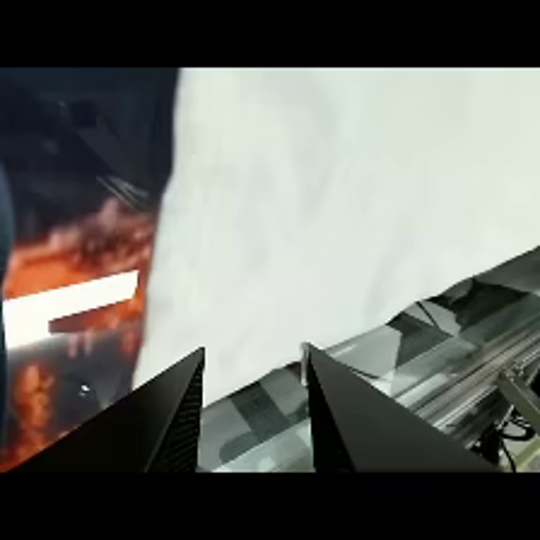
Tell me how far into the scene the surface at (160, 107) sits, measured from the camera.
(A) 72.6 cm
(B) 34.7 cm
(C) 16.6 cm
(C) 16.6 cm
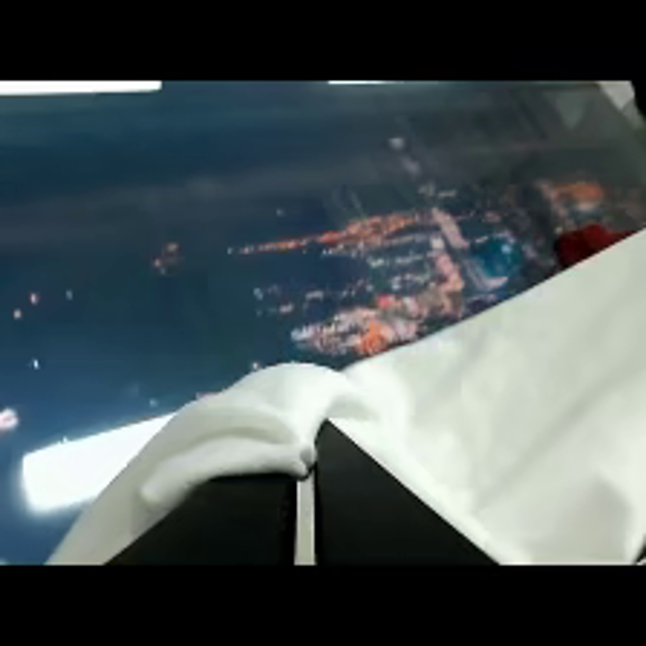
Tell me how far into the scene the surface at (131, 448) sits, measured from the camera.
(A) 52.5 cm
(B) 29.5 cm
(A) 52.5 cm
